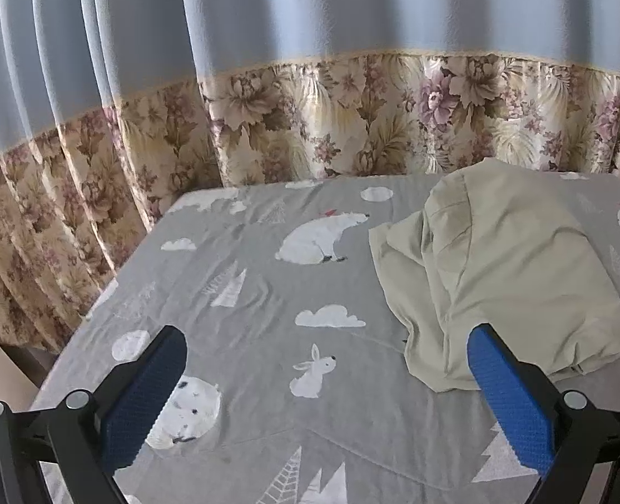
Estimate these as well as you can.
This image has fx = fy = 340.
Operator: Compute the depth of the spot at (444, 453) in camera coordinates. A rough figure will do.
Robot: About 0.24 meters.
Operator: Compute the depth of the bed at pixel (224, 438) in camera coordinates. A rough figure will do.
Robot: About 0.29 meters.
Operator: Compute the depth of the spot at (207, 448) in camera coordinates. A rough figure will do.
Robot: About 0.28 meters.
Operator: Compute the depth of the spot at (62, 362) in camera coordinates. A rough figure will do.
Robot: About 0.37 meters.
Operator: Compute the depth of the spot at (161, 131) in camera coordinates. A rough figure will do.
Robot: About 0.68 meters.
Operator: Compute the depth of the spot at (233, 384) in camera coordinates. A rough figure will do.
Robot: About 0.34 meters.
